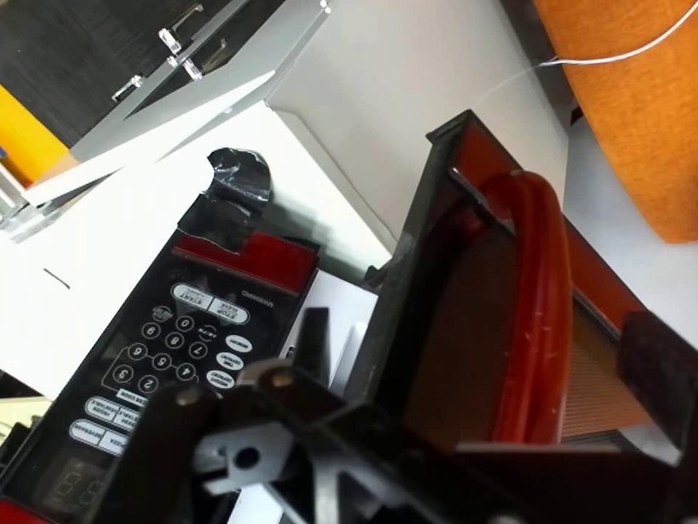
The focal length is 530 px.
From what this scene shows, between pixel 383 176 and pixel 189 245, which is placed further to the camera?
pixel 383 176

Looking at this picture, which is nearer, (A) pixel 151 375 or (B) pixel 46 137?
(A) pixel 151 375

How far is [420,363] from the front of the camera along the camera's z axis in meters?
0.204

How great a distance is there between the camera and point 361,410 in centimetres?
9.7

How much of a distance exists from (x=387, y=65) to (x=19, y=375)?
81.1cm

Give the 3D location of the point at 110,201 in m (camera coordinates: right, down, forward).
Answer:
(-0.211, -0.053, 0.485)

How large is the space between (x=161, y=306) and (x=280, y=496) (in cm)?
25.3

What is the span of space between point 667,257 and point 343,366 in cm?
77.0

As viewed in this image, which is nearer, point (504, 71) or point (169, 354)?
point (169, 354)

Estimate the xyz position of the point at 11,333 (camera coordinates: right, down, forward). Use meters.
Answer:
(-0.477, 0.102, 0.784)

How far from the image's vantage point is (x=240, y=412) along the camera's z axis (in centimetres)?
11.4

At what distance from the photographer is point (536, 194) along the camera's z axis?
21.9cm

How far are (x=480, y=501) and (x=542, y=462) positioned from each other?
0.081ft

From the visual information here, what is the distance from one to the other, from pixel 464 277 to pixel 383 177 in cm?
22.1

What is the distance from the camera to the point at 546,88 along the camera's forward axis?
33.75 inches

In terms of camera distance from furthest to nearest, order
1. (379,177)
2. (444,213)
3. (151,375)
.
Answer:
(379,177), (151,375), (444,213)

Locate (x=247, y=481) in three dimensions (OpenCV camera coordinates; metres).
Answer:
(-0.022, 0.048, 0.117)

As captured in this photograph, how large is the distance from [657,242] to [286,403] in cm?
99.5

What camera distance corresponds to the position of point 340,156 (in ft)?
1.303

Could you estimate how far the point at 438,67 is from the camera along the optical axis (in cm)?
57.1

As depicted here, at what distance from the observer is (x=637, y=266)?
3.116ft

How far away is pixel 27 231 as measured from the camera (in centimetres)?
60.9

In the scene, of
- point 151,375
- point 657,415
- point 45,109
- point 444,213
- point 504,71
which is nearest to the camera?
point 657,415
